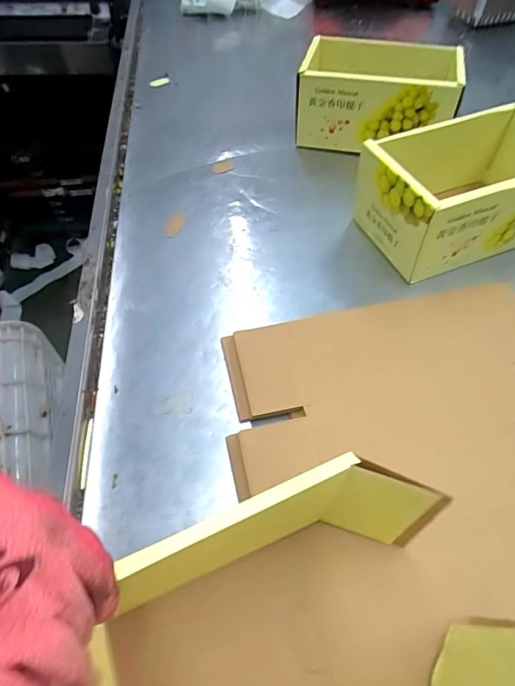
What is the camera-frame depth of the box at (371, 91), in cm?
63.9
